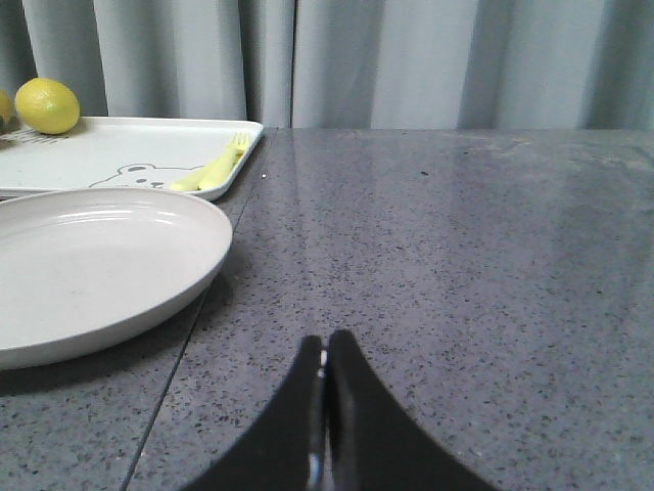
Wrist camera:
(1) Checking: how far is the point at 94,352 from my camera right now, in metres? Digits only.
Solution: 0.252
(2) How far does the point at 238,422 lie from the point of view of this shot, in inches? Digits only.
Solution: 8.3
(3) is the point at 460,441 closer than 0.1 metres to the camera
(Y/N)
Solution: N
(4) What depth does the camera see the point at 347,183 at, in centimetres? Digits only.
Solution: 48.1
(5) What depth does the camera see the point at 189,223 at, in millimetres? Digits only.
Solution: 359
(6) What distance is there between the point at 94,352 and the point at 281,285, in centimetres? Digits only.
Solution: 10.8
